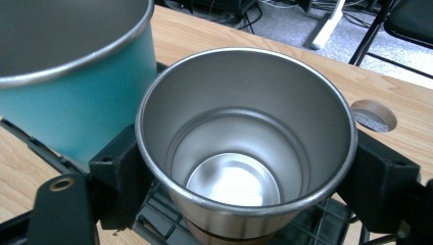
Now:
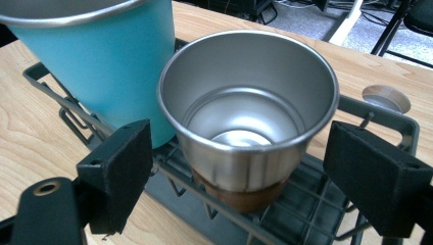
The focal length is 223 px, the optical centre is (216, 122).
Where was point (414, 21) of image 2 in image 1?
[393, 27]
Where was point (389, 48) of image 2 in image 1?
[369, 50]
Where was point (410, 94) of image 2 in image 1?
[395, 109]
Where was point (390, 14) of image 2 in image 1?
[370, 16]
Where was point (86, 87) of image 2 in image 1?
[52, 138]
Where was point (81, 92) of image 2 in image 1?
[49, 139]
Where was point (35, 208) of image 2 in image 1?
on the gripper
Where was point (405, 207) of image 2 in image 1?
on the gripper
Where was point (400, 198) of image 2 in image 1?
on the gripper
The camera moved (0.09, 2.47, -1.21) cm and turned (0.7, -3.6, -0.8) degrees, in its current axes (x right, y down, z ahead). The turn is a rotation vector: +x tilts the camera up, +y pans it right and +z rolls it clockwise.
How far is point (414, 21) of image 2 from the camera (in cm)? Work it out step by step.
Same point in image 1: (393, 27)
Lens distortion: small
Corrected for the turn = (393, 27) rotated by (-0.7, 3.6, 0.8) degrees = (417, 28)
Disparity in y = 28 − 21 = 7 px, too small to triangulate
Depth by eye ≈ 71.0 cm
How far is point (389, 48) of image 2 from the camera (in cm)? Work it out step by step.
Same point in image 1: (369, 50)
Lens distortion: small
Corrected for the turn = (369, 50) rotated by (-0.7, 3.6, 0.8) degrees = (391, 52)
Disparity in y = 52 − 48 = 4 px, too small to triangulate
Depth by eye ≈ 128.5 cm
